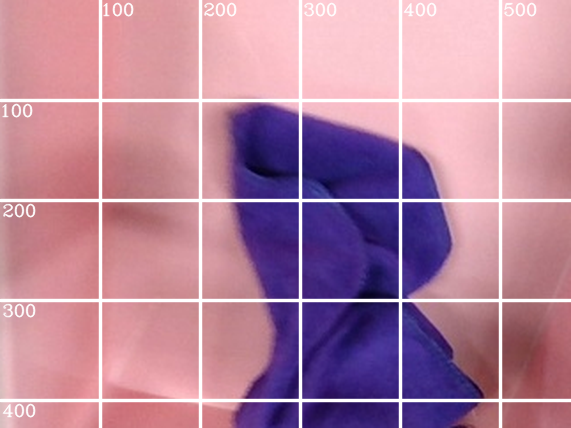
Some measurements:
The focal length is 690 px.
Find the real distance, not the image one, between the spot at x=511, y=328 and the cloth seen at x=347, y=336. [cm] roughly 9.4 cm
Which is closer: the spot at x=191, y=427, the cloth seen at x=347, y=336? the cloth seen at x=347, y=336
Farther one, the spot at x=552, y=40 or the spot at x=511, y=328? the spot at x=511, y=328
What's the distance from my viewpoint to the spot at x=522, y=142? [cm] roughly 29.9 cm
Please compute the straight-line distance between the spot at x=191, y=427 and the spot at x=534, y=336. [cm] roughly 18.6 cm
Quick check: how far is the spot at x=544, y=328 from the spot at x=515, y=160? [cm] roughly 9.2 cm
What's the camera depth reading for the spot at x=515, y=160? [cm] roughly 30.2 cm
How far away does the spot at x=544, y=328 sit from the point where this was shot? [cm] roughly 33.7 cm
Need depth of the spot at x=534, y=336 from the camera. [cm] roughly 34.0 cm
